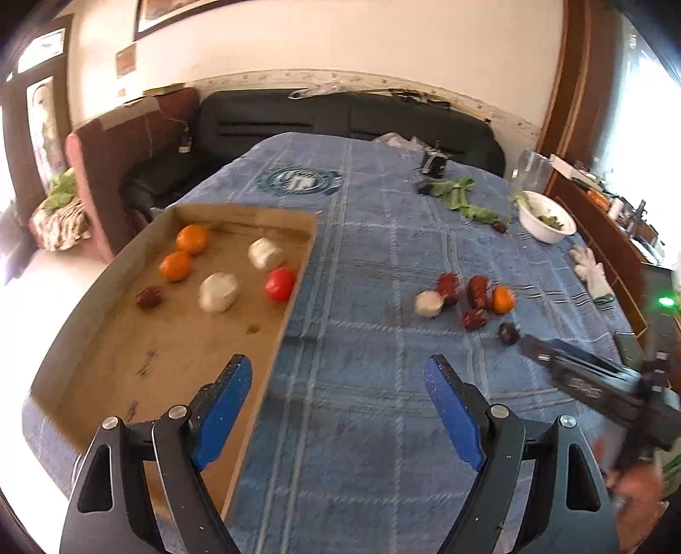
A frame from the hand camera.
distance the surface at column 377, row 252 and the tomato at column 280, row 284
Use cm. 14.2
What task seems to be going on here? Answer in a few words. Sorting small food items into a tray.
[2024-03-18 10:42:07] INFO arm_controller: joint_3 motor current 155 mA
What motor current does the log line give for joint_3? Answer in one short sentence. The log gives a motor current of 155 mA for joint_3.
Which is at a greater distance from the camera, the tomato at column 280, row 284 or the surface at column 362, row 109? surface at column 362, row 109
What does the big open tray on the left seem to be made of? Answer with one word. Cardboard
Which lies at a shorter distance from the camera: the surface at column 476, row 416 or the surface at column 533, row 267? surface at column 476, row 416
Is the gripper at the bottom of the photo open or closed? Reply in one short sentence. The gripper is open.
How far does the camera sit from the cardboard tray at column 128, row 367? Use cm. 16.2
